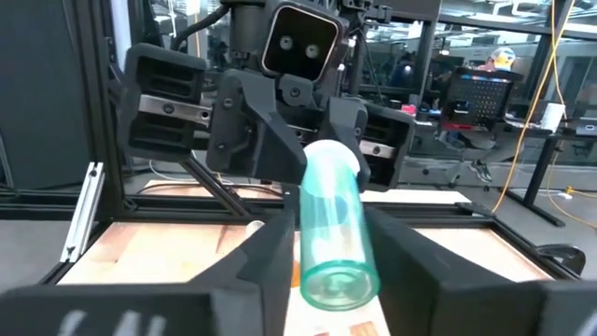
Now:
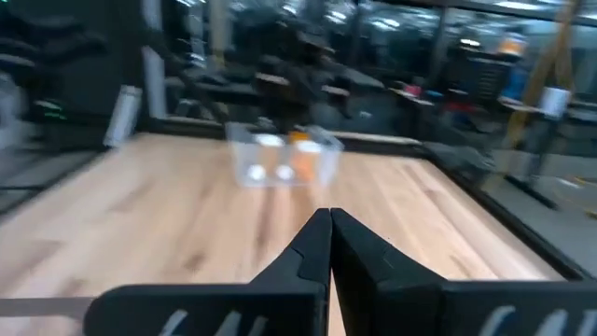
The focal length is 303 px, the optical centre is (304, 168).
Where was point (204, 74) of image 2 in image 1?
hidden
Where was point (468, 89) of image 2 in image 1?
[469, 107]
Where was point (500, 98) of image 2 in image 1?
[504, 116]
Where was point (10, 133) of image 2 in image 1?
out of view
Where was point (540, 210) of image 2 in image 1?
[546, 228]
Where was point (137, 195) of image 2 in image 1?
out of view
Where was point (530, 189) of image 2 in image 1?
[532, 205]
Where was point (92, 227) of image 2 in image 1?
out of view
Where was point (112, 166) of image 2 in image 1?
hidden
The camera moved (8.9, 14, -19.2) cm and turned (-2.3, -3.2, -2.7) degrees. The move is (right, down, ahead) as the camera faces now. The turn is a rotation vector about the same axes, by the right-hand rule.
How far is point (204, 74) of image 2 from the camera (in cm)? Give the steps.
Same point in image 1: hidden, so can't triangulate
Depth by eye ≈ 112.7 cm
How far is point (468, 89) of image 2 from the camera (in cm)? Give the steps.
Same point in image 1: (469, 107)
Lens distortion: small
Without the rotation = (469, 107) rotated by (2.3, 3.2, 2.7) degrees = (496, 101)
Shift in x = 496 − 468 = 28 px
Pixels from centre = 496 − 304 = 192 px
Depth = (focal length × move right − pixels from centre × move ahead) / shift = (303 × 8.9 − 192 × (-19.2)) / 28 = (2696.7 − (-3686.4)) / 28 = 6383.1 / 28 = 228.0 cm
